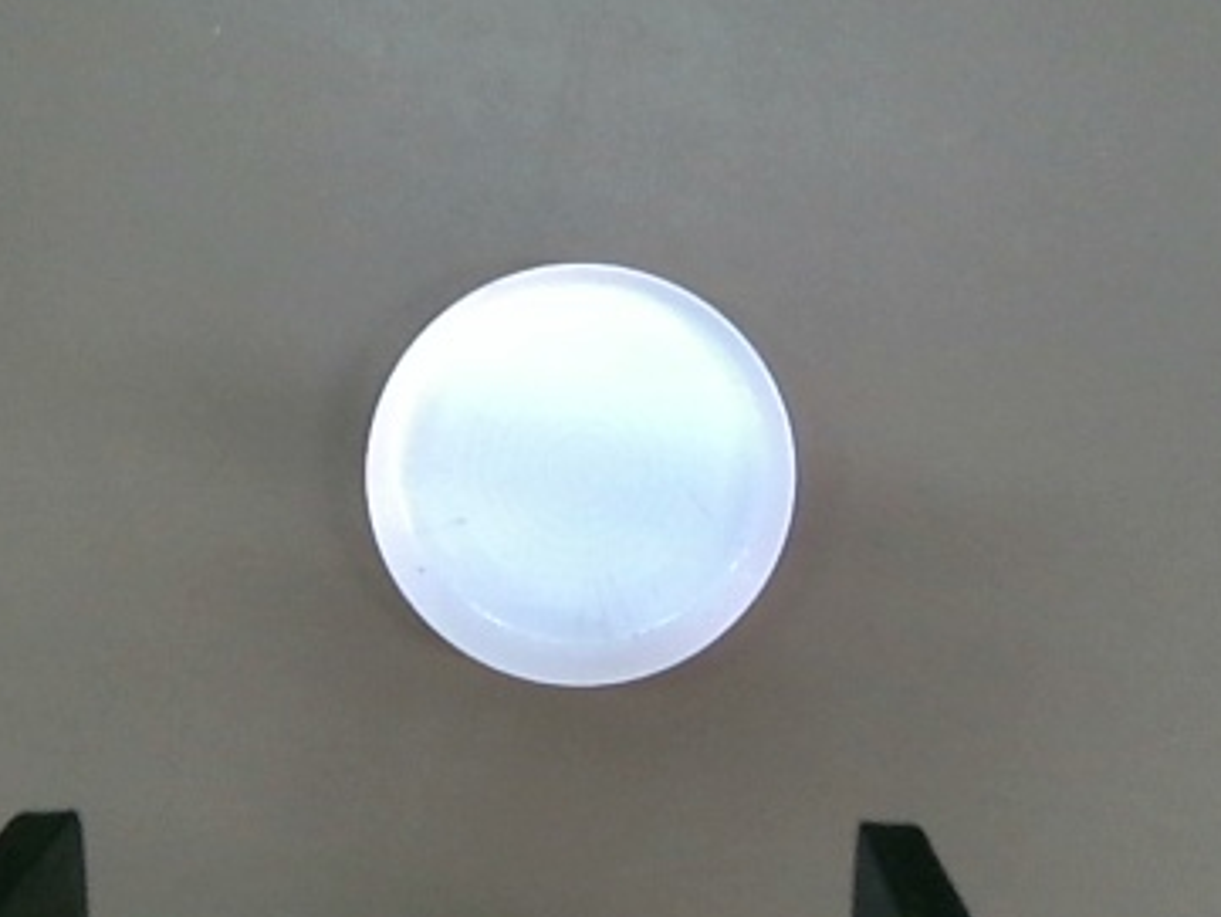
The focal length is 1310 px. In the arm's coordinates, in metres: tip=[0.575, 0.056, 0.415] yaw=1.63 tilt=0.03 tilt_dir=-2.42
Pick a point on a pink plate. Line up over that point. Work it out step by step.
Pink plate: at (580, 472)
Going straight down, the gripper lands at: (553, 427)
Gap right in the image ≈ 0.012 m
Gap up in the image ≈ -0.020 m
Image right, in the arm's axes = (cos(yaw), sin(yaw)) = (cos(1.63), sin(1.63)) = (-0.059, 0.998)
Image up, in the arm's axes = (-sin(yaw), cos(yaw)) = (-0.998, -0.059)
Move = gap right × image right + gap up × image up = 0.012 × (-0.059, 0.998) + (-0.020) × (-0.998, -0.059) = (0.019, 0.013) m
New position = tip + move = (0.575, 0.056) + (0.019, 0.013) = (0.594, 0.069) m
Distance to move = √(0.019² + 0.013²) = 0.023 m
Lined up before the move (within 0.02 m)? 0.023 ≥ 0.02, so no
